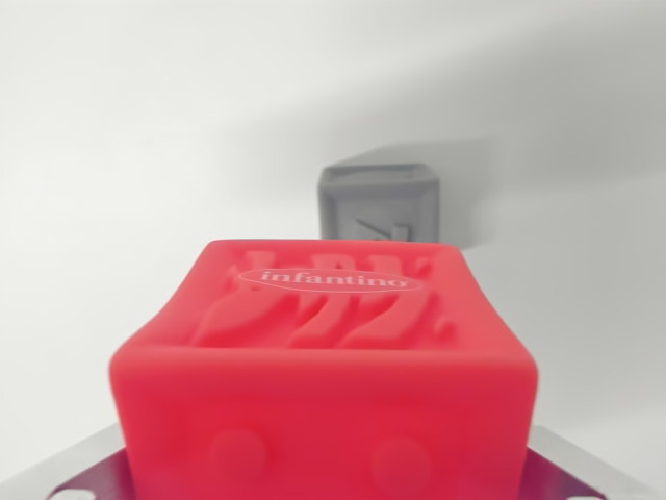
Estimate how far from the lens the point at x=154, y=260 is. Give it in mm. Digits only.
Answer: 299
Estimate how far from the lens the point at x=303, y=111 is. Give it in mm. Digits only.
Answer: 275
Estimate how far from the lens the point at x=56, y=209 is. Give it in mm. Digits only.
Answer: 291
